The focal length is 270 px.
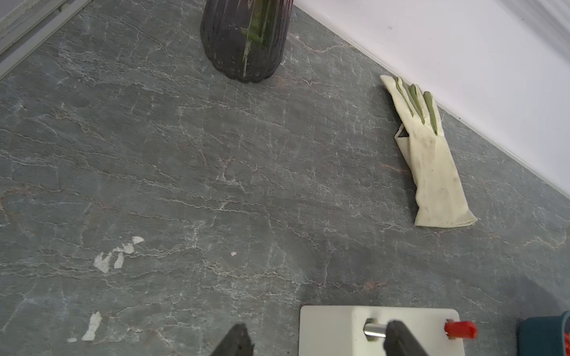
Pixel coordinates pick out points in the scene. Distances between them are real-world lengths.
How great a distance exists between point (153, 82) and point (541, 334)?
589mm

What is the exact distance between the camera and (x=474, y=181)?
0.456m

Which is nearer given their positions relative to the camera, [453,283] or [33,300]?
[33,300]

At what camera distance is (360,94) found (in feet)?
1.420

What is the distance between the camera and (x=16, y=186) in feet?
0.810

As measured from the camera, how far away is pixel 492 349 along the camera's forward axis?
34.2 cm

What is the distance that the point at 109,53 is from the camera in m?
0.316

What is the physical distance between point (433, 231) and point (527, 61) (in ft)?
1.072

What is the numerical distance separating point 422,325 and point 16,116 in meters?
0.385

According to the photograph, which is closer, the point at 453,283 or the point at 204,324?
the point at 204,324

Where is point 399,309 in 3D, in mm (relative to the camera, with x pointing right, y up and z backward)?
(89, -95, -194)

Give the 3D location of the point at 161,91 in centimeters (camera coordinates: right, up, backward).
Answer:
(-13.5, 9.0, -32.0)

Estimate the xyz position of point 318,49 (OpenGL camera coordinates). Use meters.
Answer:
(0.057, 0.193, -0.436)

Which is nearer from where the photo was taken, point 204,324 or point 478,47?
point 204,324

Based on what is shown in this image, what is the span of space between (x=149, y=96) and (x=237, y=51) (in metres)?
0.110

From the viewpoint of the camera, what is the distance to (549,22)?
377 mm

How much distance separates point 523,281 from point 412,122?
0.321m

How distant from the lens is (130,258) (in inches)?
9.94

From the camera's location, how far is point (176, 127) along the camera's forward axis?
311mm

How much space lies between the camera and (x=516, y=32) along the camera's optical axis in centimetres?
39.9

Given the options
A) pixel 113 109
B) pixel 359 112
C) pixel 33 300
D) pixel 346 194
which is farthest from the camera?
pixel 359 112

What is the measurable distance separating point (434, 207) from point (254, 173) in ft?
0.918

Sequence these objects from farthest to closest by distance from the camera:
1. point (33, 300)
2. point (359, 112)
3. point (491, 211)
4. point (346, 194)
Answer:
point (491, 211), point (359, 112), point (346, 194), point (33, 300)
